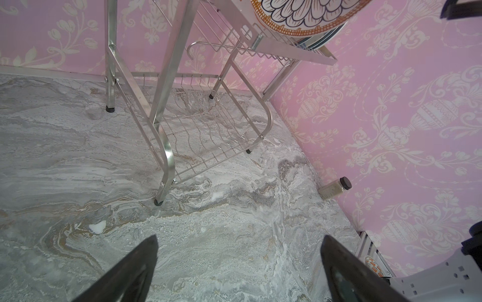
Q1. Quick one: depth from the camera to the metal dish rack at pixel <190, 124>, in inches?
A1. 19.3 inches, roughly.

